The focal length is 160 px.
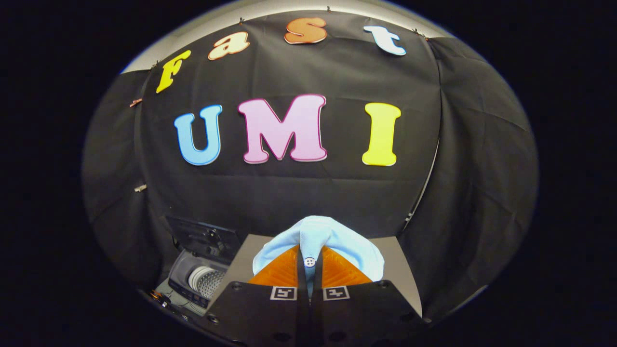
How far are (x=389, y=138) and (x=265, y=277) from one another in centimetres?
66.6

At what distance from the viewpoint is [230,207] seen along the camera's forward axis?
0.73 meters

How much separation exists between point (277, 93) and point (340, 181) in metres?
0.49

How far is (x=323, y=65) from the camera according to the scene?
18.31 inches

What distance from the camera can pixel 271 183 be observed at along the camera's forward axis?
67.6 cm

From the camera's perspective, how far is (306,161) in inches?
24.89

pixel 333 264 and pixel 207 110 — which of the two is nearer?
pixel 333 264

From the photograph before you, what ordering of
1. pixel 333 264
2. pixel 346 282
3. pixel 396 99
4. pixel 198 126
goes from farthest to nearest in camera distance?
1. pixel 198 126
2. pixel 396 99
3. pixel 333 264
4. pixel 346 282

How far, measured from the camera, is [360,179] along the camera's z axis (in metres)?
0.65

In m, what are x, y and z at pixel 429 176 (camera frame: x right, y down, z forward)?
(0.601, -0.024, 0.657)

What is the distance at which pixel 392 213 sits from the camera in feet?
2.39

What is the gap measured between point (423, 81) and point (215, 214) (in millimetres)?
1343

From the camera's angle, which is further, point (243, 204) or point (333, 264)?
point (243, 204)

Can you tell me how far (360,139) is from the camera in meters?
0.59

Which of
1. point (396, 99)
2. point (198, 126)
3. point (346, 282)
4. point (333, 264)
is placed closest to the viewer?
point (346, 282)

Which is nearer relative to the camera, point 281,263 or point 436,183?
point 281,263

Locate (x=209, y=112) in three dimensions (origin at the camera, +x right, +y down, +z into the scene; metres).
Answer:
(-0.475, -0.358, 0.544)

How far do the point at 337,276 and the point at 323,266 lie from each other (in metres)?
0.02

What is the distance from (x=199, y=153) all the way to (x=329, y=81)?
0.70m

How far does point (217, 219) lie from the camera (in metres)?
0.77

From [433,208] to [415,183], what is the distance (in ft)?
0.60

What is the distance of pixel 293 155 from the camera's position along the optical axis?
625mm

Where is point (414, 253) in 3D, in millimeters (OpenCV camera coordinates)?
(585, 482, 673)
